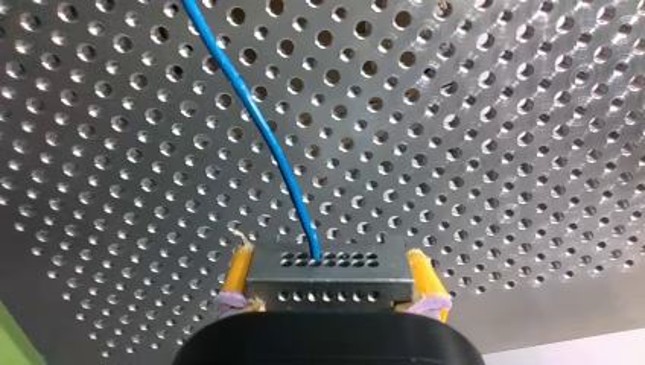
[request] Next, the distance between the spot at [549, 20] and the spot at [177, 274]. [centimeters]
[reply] 26.6
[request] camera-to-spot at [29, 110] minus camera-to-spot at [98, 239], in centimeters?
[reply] -5.2
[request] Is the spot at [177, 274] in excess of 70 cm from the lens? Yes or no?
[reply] no
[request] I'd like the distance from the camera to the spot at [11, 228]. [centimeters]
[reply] 28.2
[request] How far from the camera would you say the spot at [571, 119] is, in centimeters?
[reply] 25.4
